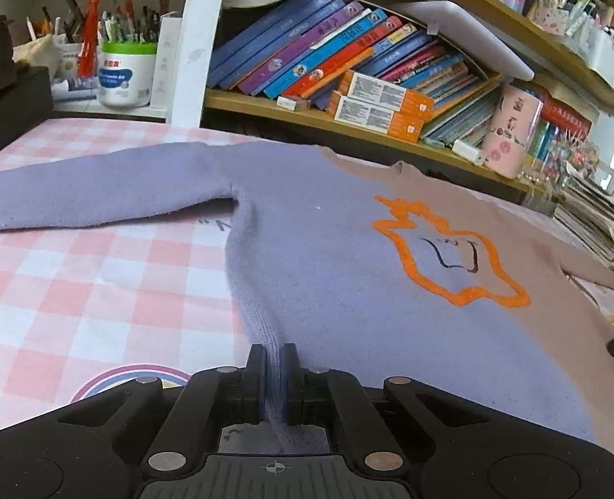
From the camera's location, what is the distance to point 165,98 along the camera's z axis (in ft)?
1.624

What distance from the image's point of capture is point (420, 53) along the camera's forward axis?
538 mm

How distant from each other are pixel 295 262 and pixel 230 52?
41.4cm

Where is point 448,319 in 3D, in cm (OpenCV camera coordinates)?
(9.0, 4.3, 22.0)

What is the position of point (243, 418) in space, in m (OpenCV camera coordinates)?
(-0.016, 0.045, 0.090)

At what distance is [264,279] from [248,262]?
0.017 metres

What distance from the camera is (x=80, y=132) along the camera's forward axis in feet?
1.196

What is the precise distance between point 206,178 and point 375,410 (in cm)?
24.1

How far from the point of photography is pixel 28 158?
28.2 centimetres

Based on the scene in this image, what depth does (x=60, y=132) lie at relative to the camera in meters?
0.352

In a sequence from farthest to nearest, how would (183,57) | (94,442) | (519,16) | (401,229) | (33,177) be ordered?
(519,16)
(183,57)
(401,229)
(33,177)
(94,442)

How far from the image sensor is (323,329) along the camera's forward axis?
0.187 metres

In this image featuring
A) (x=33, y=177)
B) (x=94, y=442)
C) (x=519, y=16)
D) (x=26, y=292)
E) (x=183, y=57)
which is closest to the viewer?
(x=94, y=442)

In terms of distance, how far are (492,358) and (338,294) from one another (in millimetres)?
104

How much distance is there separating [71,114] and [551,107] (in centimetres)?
92.3

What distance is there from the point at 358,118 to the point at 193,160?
0.313m

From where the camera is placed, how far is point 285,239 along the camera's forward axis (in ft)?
0.819

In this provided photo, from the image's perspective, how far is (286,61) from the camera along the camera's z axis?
0.513 meters

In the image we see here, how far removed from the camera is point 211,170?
0.296 metres

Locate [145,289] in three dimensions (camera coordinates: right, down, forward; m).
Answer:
(-0.088, 0.022, 0.189)

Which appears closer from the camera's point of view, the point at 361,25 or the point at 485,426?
the point at 485,426

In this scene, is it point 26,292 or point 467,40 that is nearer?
point 26,292
